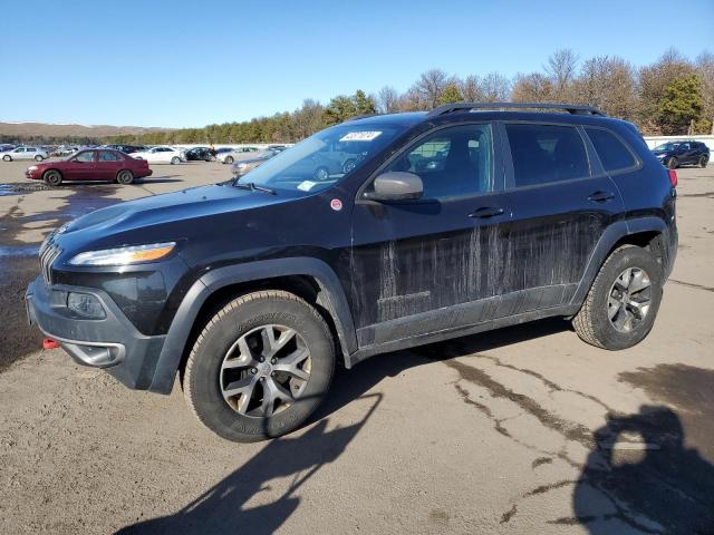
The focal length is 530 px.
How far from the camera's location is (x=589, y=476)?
9.07ft

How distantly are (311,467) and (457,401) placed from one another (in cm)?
117

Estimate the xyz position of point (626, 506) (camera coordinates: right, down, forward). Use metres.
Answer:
(1.27, 1.13, 2.53)

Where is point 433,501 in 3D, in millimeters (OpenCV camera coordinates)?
(372, 1139, 2605)

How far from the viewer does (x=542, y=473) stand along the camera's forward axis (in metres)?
2.81

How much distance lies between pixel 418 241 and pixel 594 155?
188cm

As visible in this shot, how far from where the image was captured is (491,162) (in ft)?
12.2

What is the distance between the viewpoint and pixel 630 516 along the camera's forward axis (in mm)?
2461

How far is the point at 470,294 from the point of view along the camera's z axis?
356cm

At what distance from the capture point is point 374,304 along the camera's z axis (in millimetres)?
3254

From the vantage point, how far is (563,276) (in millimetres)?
3953

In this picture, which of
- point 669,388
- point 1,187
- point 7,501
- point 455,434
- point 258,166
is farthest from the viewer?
point 1,187

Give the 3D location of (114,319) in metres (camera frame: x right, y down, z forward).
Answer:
(-1.24, 0.26, 2.72)

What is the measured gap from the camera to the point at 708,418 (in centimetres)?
334

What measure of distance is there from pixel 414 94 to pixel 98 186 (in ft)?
147

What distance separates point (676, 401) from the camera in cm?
356

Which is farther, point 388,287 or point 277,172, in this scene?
point 277,172

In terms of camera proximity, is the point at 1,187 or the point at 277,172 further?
the point at 1,187

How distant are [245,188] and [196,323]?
1.19 meters

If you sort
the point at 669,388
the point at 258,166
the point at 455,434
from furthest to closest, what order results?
the point at 258,166 > the point at 669,388 > the point at 455,434

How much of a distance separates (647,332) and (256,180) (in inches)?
137

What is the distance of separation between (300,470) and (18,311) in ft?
13.2

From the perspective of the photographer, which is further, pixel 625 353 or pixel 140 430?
pixel 625 353
